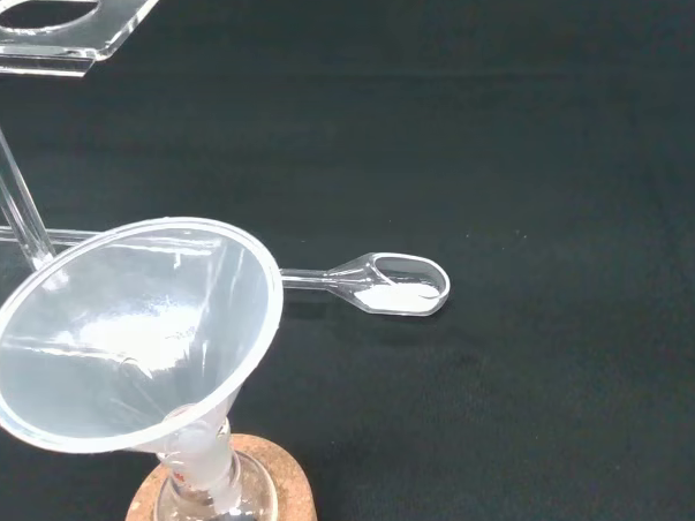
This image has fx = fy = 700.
What's the camera depth reading for the weighing funnel at (x=397, y=286)? Answer: approx. 413 millimeters
Which has the larger distance to the camera, pixel (x=180, y=55) or pixel (x=626, y=497)? Answer: pixel (x=180, y=55)
Could you estimate how far pixel (x=172, y=401) is from the camera? Answer: approx. 258 millimeters
please estimate depth for pixel (x=427, y=374) Answer: approx. 376 millimeters
Estimate the distance from the camera to pixel (x=642, y=425). Answer: approx. 348 millimeters
What's the distance to pixel (x=602, y=44) from the camera position? Answer: approx. 618 millimeters
Can you tell if pixel (x=446, y=126) is more than 990 millimeters away from the camera? Answer: no
